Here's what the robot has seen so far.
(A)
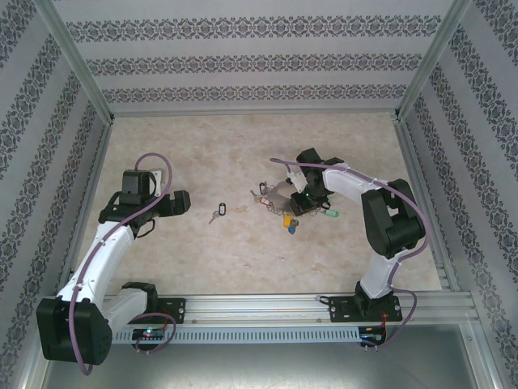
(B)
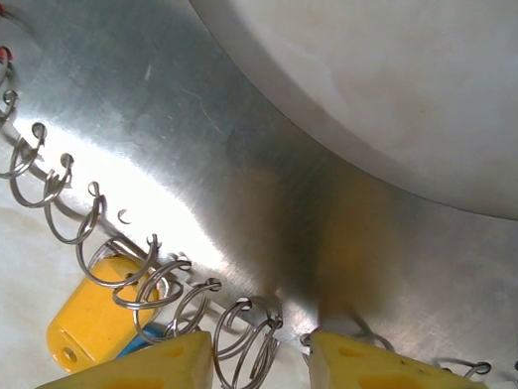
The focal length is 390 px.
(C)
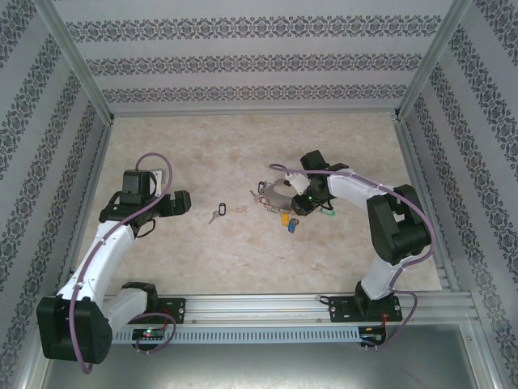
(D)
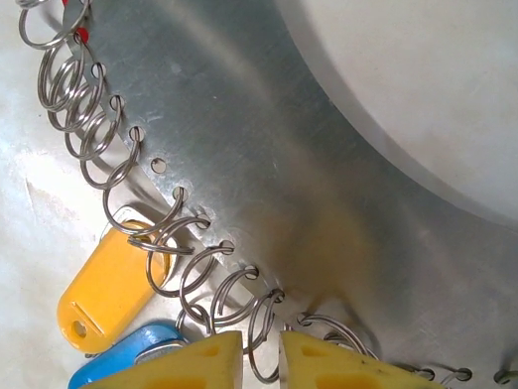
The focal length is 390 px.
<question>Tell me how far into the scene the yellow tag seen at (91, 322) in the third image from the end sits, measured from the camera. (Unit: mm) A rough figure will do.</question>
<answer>114</answer>
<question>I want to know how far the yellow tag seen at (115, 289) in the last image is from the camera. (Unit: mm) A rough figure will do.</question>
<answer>115</answer>
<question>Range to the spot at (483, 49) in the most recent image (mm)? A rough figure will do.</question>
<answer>94</answer>
